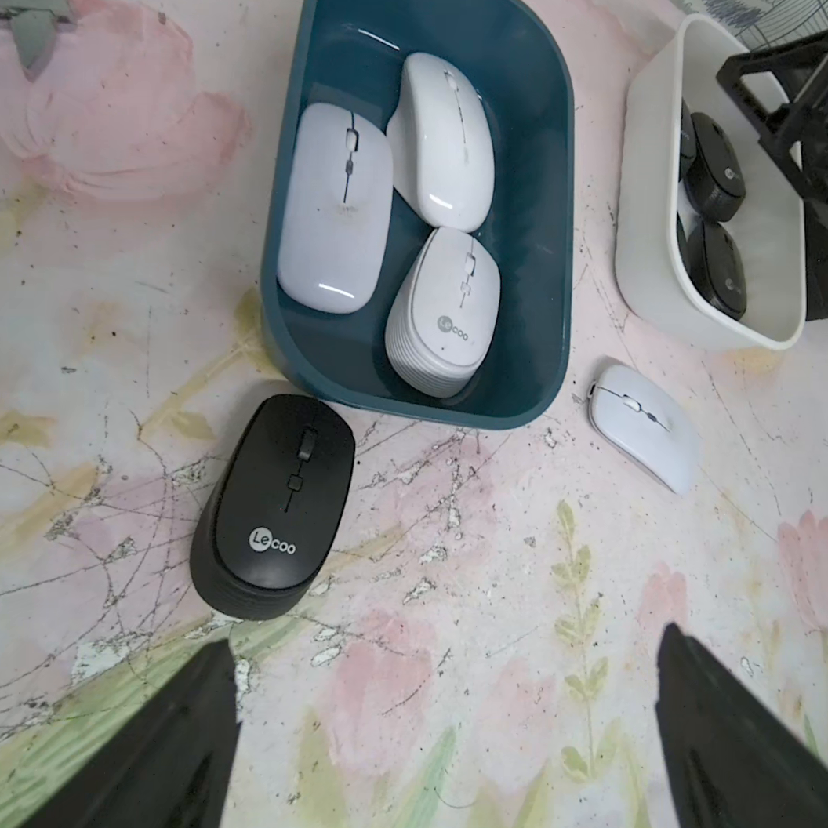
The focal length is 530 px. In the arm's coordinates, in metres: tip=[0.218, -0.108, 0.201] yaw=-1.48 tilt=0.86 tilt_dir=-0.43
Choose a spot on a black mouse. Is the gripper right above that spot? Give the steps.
Black mouse: at (264, 536)
Going straight down, the gripper lands at: (263, 582)
Gap right in the picture ≈ -0.001 m
Gap up in the picture ≈ 0.018 m
Picture right, in the arm's axes = (cos(yaw), sin(yaw)) = (cos(-1.48), sin(-1.48)) = (0.091, -0.996)
Picture up, in the arm's axes = (-sin(yaw), cos(yaw)) = (0.996, 0.091)
Move = gap right × picture right + gap up × picture up = -0.001 × (0.091, -0.996) + 0.018 × (0.996, 0.091) = (0.018, 0.003) m
New position = tip + move = (0.218, -0.108) + (0.018, 0.003) = (0.236, -0.105) m
Distance to move = √(0.018² + 0.003²) = 0.018 m
Lined up (within 0.02 m)? 0.018 < 0.02, so yes
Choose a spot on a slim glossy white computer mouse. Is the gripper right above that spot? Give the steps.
Slim glossy white computer mouse: at (640, 419)
Going straight down, the gripper lands at: (263, 582)
Gap right in the picture ≈ 0.249 m
Gap up in the picture ≈ 0.089 m
Picture right, in the arm's axes = (cos(yaw), sin(yaw)) = (cos(-1.48), sin(-1.48)) = (0.091, -0.996)
Picture up, in the arm's axes = (-sin(yaw), cos(yaw)) = (0.996, 0.091)
Move = gap right × picture right + gap up × picture up = 0.249 × (0.091, -0.996) + 0.089 × (0.996, 0.091) = (0.111, -0.240) m
New position = tip + move = (0.218, -0.108) + (0.111, -0.240) = (0.329, -0.348) m
Distance to move = √(0.111² + (-0.240)²) = 0.264 m
Lined up (within 0.02 m)? 0.264 ≥ 0.02, so no
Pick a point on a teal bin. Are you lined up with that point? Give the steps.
Teal bin: at (394, 1)
Going straight down, the gripper lands at: (263, 582)
Gap right in the picture ≈ 0.047 m
Gap up in the picture ≈ 0.302 m
Picture right, in the arm's axes = (cos(yaw), sin(yaw)) = (cos(-1.48), sin(-1.48)) = (0.091, -0.996)
Picture up, in the arm's axes = (-sin(yaw), cos(yaw)) = (0.996, 0.091)
Move = gap right × picture right + gap up × picture up = 0.047 × (0.091, -0.996) + 0.302 × (0.996, 0.091) = (0.305, -0.019) m
New position = tip + move = (0.218, -0.108) + (0.305, -0.019) = (0.523, -0.127) m
Distance to move = √(0.305² + (-0.019)²) = 0.306 m
Lined up (within 0.02 m)? 0.306 ≥ 0.02, so no
